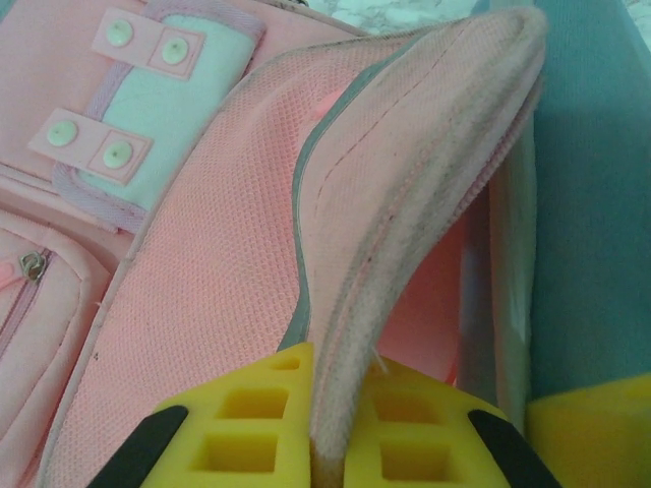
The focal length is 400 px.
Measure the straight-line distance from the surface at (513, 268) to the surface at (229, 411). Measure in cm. Looks like 7.2 cm.
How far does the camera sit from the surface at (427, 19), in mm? The depth is 365 mm.
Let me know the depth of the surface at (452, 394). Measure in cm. Somewhere near 6.8 cm.
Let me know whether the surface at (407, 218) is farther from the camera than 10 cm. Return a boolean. false
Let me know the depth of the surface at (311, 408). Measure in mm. 62 mm.
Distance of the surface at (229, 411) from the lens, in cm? The surface at (229, 411) sits about 6.6 cm away.
